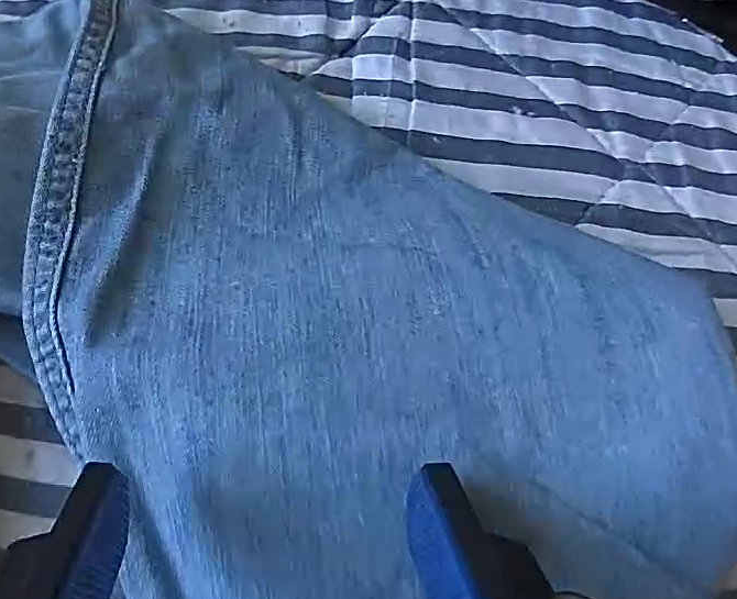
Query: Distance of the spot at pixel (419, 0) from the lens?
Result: 0.25 meters
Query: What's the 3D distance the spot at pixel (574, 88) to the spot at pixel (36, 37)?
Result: 0.20 meters
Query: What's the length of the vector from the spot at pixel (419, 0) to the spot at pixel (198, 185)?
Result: 0.13 meters
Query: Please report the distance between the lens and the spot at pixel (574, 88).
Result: 0.24 meters
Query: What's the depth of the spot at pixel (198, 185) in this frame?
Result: 0.17 meters
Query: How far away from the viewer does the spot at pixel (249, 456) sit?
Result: 0.15 meters
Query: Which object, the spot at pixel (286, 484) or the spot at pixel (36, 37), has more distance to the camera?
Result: the spot at pixel (36, 37)
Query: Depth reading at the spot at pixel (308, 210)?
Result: 0.17 meters
